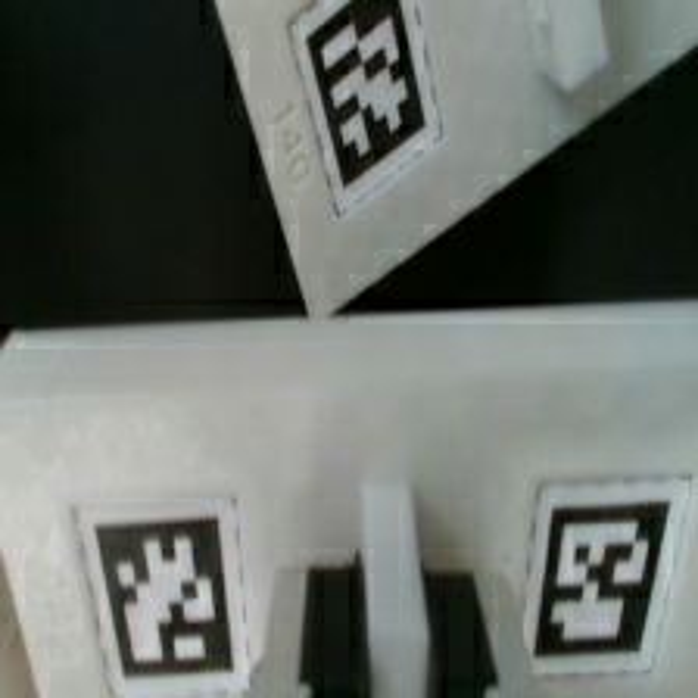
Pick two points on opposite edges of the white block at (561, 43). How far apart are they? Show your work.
True span ≈ 1.3 cm
Edges: (537, 47), (605, 38)
Apparent span = √((605 − 537)² + (47 − 38)²) = 69 px
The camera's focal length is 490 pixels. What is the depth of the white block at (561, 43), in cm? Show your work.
Depth = focal length × true span / apparent span = 490 × 1.3 / 69 = 9.2 cm
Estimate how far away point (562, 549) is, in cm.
11.0
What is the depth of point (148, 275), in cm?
13.0
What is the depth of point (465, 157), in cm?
11.0
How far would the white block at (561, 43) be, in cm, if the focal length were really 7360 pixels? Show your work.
Depth = focal length × true span / apparent span = 7360 × 1.3 / 69 = 138.7 cm
